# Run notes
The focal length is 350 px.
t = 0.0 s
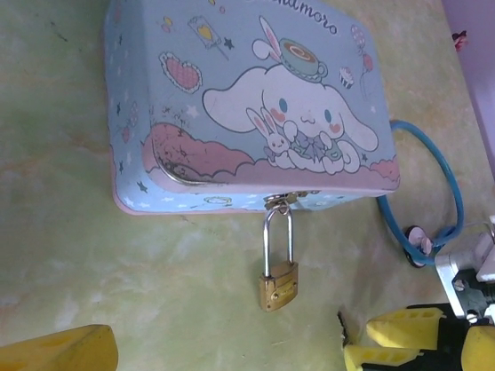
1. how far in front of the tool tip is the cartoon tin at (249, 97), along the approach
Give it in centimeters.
10.9 cm
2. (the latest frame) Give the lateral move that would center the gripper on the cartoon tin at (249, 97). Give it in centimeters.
Left: 2.1 cm
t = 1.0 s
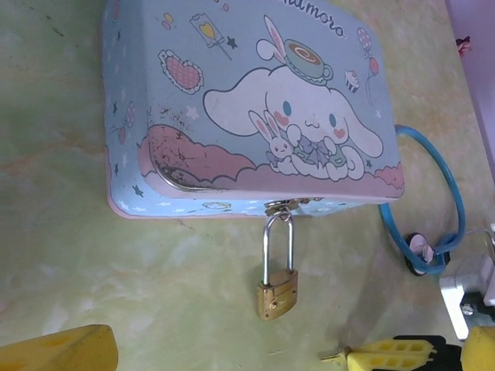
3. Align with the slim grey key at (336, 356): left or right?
Right
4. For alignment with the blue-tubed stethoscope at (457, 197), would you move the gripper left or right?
Right
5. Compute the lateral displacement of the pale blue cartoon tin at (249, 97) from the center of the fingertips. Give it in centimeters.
Left: 2.0 cm
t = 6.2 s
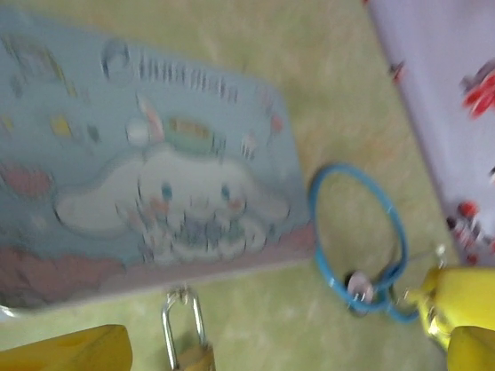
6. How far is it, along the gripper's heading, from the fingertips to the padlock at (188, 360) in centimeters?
7.0 cm
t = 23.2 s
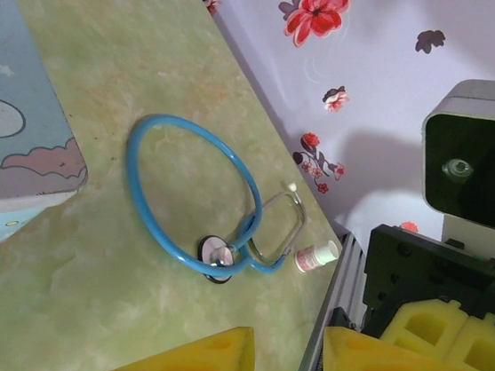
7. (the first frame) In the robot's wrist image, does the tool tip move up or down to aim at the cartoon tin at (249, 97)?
Up
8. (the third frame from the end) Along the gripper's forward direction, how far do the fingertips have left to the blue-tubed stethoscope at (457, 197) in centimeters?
34.1 cm
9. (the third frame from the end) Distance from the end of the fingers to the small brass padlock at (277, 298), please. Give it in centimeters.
12.8 cm
